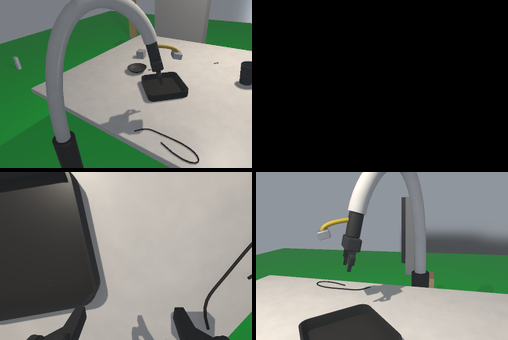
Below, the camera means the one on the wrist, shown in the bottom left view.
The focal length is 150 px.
Find the gripper-frame vertical offset from the pointing axis to the tray seen at <32, 241>. Give it in mm.
12 millimetres up
Along the tool's pointing axis, how far past the tip is the tray seen at <32, 241> in mm?
about 146 millimetres
Compute the lateral displacement of the tray seen at <32, 241> from the center of the fingertips. Give it in mm.
160 millimetres left
